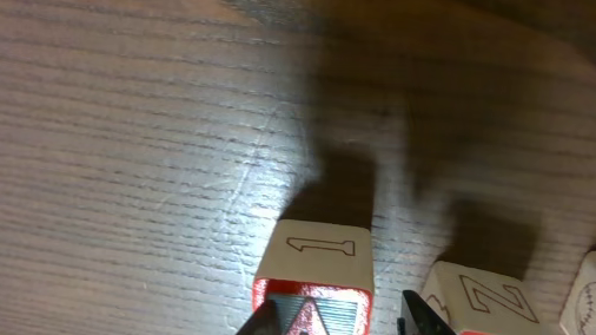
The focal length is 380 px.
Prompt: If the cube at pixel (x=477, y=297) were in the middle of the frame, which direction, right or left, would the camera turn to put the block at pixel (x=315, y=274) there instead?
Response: left

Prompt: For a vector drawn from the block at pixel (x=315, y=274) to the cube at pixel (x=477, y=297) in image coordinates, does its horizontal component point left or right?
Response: right

